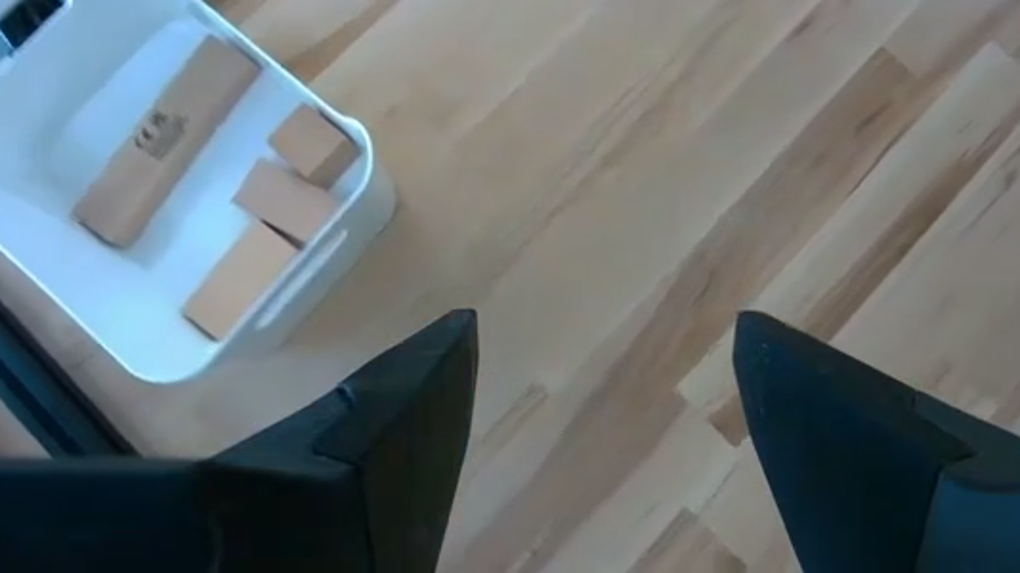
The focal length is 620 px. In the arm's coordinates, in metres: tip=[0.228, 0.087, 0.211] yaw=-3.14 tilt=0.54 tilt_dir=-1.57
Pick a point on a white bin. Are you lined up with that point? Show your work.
White bin: at (102, 73)
Where the gripper would land: (580, 351)
Offset right in the image ≈ -0.269 m
Offset up in the image ≈ 0.153 m
Image right, in the arm's axes = (cos(yaw), sin(yaw)) = (cos(-3.14), sin(-3.14)) = (-1.000, -0.002)
Image up, in the arm's axes = (-sin(yaw), cos(yaw)) = (0.002, -1.000)
Move = offset right * image right + offset up * image up = -0.269 * (-1.000, -0.002) + 0.153 * (0.002, -1.000) = (0.269, -0.152) m
Target = tip + move = (0.228, 0.087) + (0.269, -0.152) = (0.497, -0.065) m
Distance to move = sqrt(0.269^2 + (-0.152)^2) = 0.309 m
Lined up (within 0.02 m)? 0.309 >= 0.02, so no
